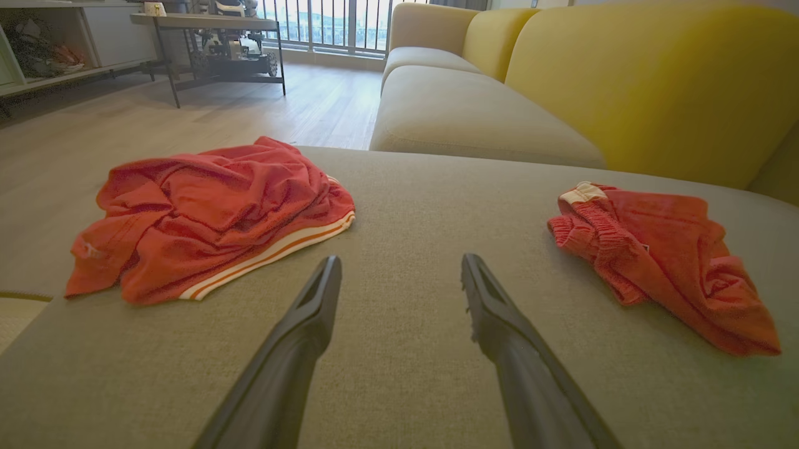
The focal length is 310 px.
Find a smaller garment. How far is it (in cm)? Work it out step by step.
Location: (661, 250)
Opposite edges: (656, 302), (703, 200)
Size in the image = √((703 - 656)² + (302 - 200)²) = 112 px
Actual size ≈ 8.2 cm
Distance from the camera = focal length · actual size / size in the image = 310 · 8.2 / 112 = 22.7 cm
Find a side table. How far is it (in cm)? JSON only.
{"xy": [211, 25], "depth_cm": 151.4}
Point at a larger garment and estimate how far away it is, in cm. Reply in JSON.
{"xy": [206, 211], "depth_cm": 24.0}
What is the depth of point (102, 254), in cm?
20.7
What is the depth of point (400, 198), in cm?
33.8
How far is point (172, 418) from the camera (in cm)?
15.7
